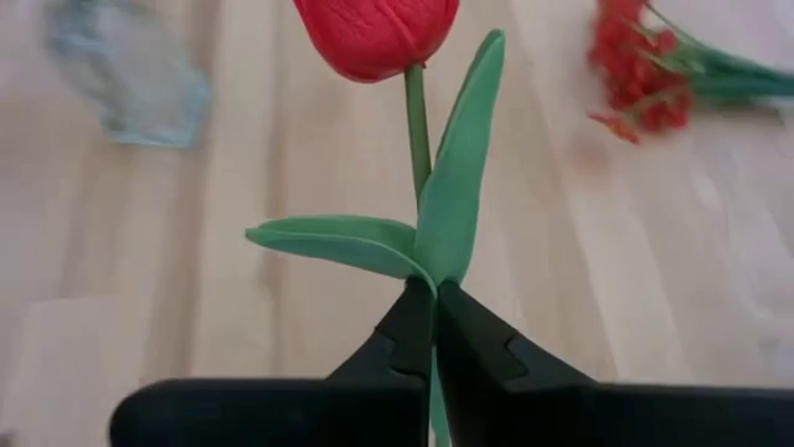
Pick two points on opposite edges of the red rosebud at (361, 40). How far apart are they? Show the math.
Physical size ~ 3.6 cm
Edge pixels: (312, 40), (443, 40)
Size in the image = 443 - 312 = 131 px
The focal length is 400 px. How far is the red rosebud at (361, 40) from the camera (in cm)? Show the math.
Distance = focal length * physical size / size in the image = 400 * 3.6 / 131 = 11.0 cm
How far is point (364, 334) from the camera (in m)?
0.228
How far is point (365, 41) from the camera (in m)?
0.104
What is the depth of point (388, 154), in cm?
27.3
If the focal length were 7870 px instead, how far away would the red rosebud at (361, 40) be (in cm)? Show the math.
Distance = focal length * physical size / size in the image = 7870 * 3.6 / 131 = 216.3 cm
